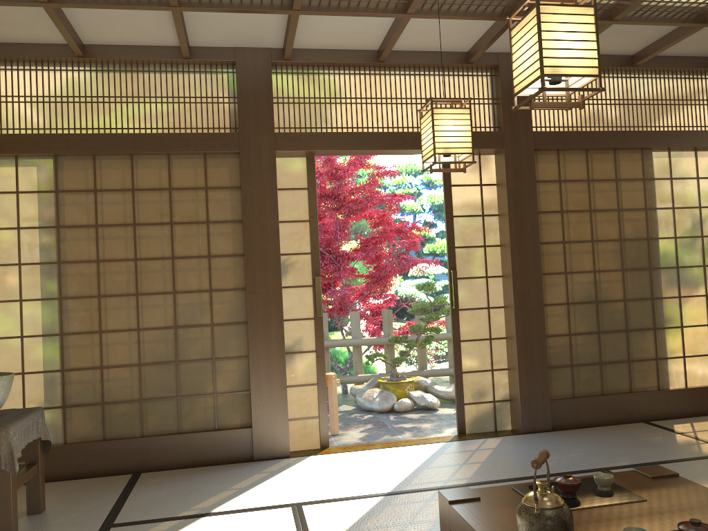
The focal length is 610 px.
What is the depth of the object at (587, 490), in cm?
238.0
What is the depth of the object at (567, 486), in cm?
234.5
